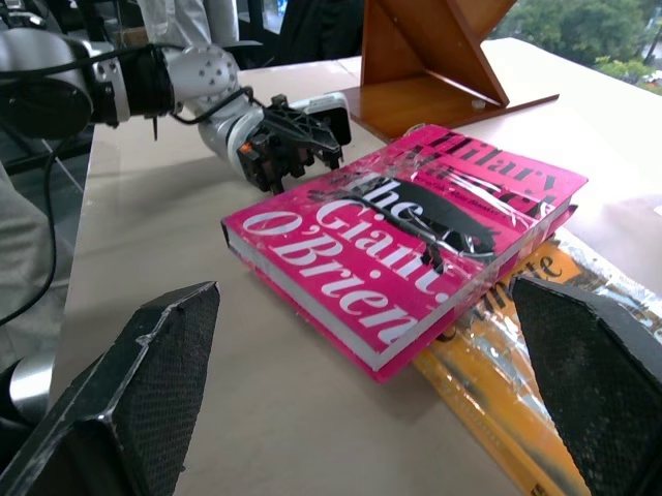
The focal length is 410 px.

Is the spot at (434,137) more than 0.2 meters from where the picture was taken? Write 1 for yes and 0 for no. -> 1
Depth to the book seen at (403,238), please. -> 0.240 meters
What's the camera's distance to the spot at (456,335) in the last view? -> 0.236 meters
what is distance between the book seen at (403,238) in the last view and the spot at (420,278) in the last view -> 0.034 meters
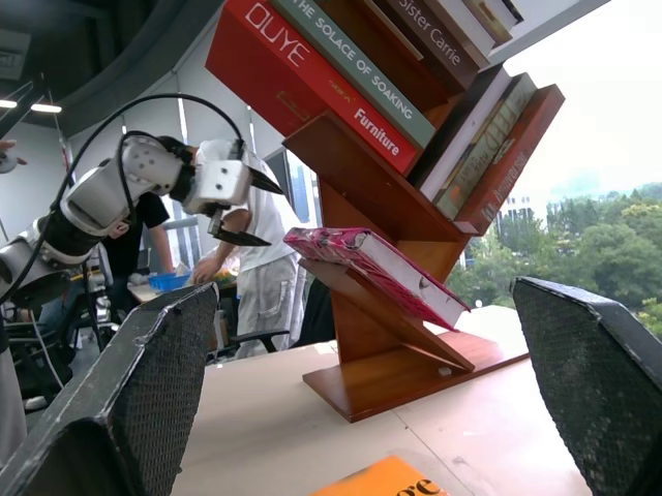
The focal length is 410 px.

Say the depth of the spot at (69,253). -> 0.438 meters
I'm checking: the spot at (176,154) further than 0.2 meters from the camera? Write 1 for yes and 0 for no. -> 1
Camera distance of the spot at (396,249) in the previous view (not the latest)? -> 0.233 meters
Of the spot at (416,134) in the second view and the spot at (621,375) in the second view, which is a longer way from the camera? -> The spot at (416,134) in the second view
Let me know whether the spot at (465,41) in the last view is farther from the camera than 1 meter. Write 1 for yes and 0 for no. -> 0
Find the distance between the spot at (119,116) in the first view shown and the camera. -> 0.335 meters
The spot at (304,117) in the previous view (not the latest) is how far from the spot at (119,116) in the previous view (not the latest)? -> 0.154 meters
